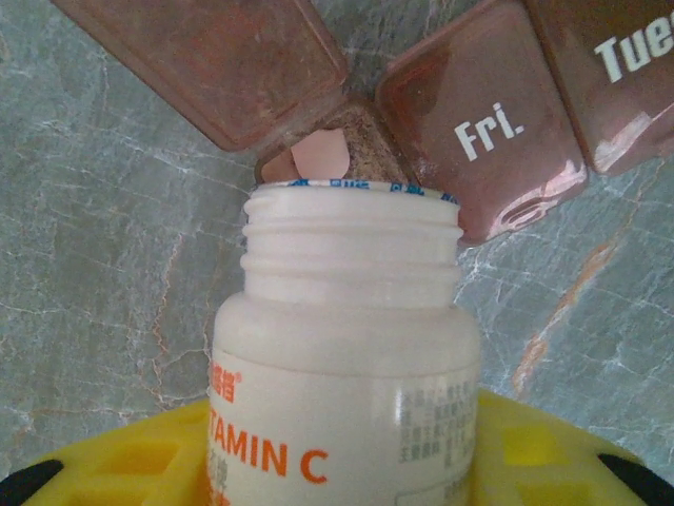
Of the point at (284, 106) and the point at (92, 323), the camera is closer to the point at (284, 106).
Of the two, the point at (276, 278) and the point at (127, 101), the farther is the point at (127, 101).
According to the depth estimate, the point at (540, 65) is 7 centimeters from the camera.
